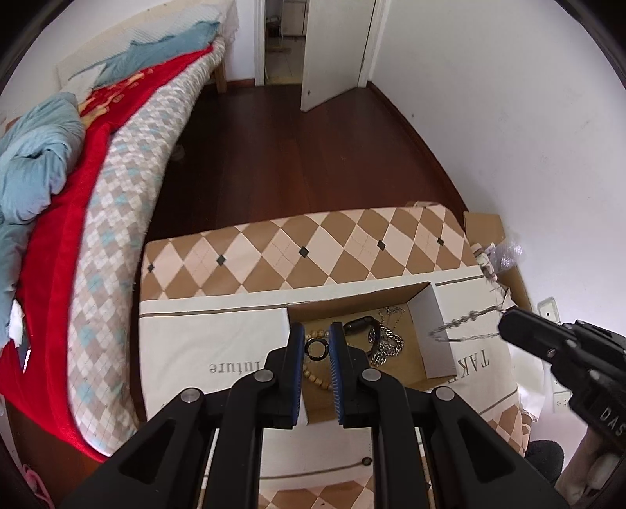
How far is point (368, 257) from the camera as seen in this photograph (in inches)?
13.98

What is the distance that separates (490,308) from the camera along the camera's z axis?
0.339m

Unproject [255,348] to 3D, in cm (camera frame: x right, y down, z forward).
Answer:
(-7.4, 10.4, 28.3)

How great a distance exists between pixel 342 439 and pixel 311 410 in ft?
0.187

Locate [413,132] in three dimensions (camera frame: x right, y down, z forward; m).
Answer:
(0.624, -0.841, 1.258)

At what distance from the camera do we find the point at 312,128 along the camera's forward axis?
4.096 feet

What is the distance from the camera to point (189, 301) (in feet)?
0.982

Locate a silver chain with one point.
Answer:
(462,325)

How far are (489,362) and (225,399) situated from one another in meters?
0.406

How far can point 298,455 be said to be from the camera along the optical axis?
0.226 m

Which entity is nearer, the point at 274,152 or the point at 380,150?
the point at 274,152

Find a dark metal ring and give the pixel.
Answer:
[316, 349]

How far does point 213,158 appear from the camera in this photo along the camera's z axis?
3.516 feet

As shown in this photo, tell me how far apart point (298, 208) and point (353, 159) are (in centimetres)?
45.0

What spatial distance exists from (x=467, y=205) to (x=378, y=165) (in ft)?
1.649

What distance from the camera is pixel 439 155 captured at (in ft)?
3.597

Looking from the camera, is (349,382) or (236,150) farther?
(236,150)

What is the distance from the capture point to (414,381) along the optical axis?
0.913ft

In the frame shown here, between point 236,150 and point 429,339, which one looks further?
point 236,150
